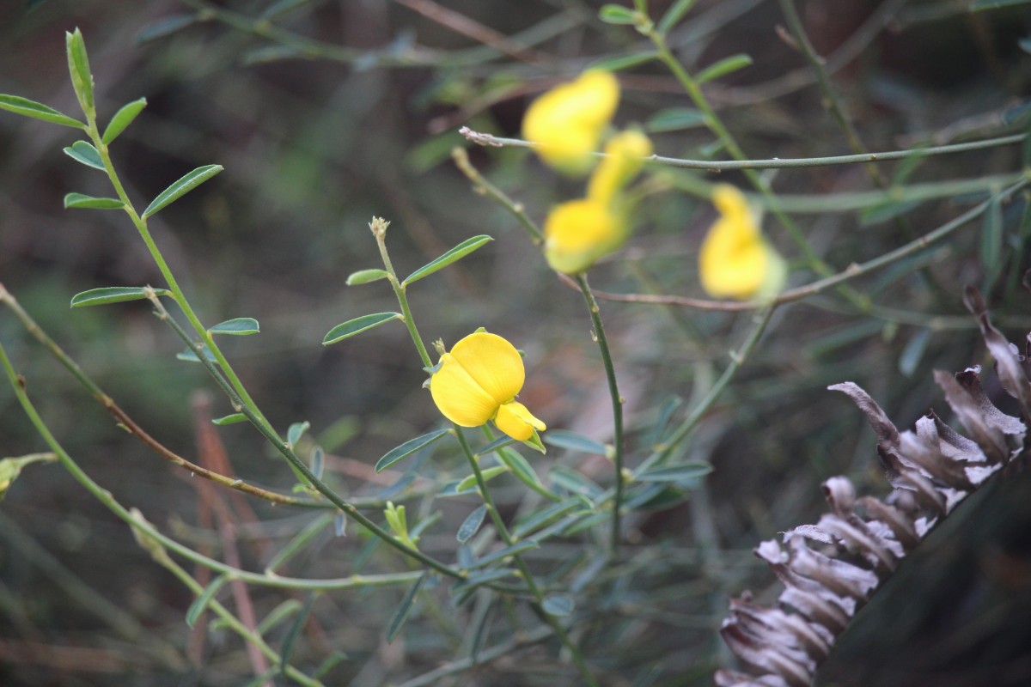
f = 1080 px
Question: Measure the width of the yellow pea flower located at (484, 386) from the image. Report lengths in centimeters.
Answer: 1.4

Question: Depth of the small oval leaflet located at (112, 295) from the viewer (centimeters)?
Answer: 16.7

